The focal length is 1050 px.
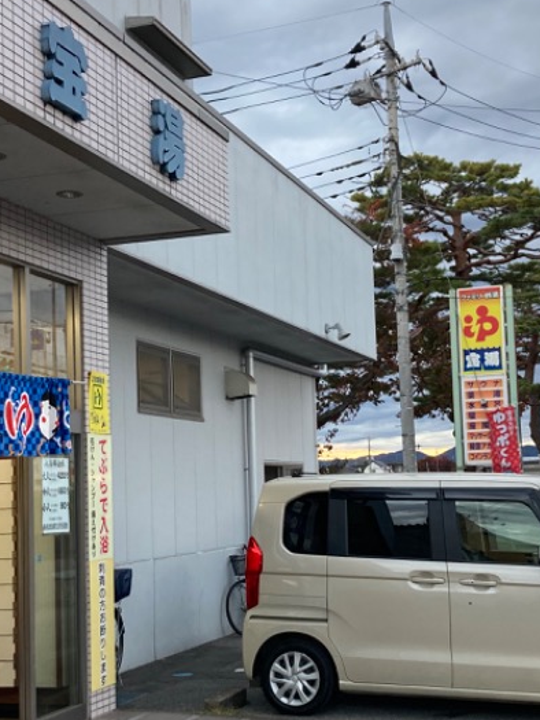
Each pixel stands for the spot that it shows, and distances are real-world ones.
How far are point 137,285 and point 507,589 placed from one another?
4647 millimetres

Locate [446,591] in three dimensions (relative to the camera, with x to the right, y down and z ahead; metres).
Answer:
(1.26, 1.65, 7.48)

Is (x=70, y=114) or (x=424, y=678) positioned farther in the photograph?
(x=424, y=678)

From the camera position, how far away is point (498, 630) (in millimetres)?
7322

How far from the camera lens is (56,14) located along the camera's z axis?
19.6 ft

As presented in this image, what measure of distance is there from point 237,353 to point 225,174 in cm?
545

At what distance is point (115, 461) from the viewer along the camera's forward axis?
10.2 meters

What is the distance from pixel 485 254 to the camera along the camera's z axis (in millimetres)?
30032

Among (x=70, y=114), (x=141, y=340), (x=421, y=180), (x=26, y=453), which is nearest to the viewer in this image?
(x=70, y=114)

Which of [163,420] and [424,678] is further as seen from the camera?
[163,420]

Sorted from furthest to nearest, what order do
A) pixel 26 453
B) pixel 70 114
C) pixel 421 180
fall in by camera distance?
pixel 421 180 > pixel 26 453 > pixel 70 114

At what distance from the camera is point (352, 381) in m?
30.2

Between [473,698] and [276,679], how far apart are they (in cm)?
149

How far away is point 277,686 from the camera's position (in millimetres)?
7946

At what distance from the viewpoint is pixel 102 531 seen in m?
8.26

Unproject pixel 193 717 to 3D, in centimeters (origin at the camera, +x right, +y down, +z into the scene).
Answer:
(-58, 275, 797)

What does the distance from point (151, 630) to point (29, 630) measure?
371cm

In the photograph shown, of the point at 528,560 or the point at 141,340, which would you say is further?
the point at 141,340

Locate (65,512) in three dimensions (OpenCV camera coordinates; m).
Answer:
(-1.54, 1.14, 7.84)

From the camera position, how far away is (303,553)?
7.93 metres

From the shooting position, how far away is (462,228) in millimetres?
30033

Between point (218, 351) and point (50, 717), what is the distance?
634cm

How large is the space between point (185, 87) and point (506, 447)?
35.4ft
